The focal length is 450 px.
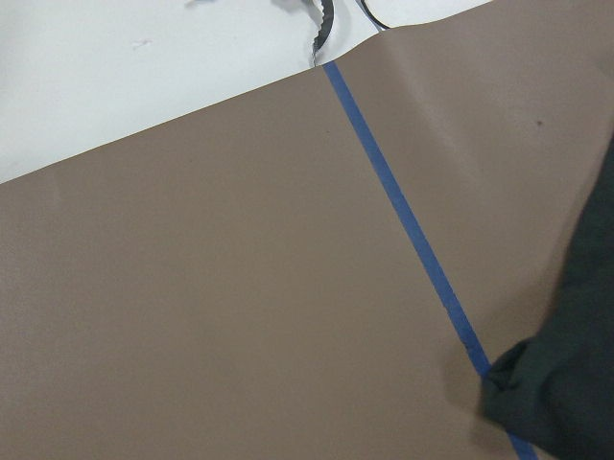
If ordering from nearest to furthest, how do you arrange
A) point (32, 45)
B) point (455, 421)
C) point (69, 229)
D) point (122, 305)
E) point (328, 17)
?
point (455, 421)
point (122, 305)
point (69, 229)
point (328, 17)
point (32, 45)

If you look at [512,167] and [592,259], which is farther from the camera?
[512,167]

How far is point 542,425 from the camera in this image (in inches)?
10.19

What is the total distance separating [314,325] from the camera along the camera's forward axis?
0.959 ft

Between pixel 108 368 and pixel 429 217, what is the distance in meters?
0.24

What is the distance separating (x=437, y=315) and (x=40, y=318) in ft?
0.89

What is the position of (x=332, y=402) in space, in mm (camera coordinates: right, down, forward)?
(15, 105, 276)

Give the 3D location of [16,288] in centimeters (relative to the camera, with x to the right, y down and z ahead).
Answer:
(-20.8, 4.0, 31.8)

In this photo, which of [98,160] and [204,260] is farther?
[98,160]

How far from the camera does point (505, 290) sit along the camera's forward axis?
289mm

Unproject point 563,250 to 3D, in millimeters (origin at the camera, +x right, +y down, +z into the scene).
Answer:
(169, 12, 294)

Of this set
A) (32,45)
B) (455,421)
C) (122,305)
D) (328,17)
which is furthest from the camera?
(32,45)

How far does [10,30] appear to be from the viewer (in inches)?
20.98

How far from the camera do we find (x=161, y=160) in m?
0.34

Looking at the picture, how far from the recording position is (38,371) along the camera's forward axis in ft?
0.98

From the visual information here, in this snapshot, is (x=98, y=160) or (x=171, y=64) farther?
(x=171, y=64)

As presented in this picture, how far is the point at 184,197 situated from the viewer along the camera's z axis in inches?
13.01

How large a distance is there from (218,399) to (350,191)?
0.544 ft

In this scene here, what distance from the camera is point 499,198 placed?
0.31 metres

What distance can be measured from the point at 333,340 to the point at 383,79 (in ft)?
0.67

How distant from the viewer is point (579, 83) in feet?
1.09

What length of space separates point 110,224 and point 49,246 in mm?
47

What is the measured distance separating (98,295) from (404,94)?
0.27 m
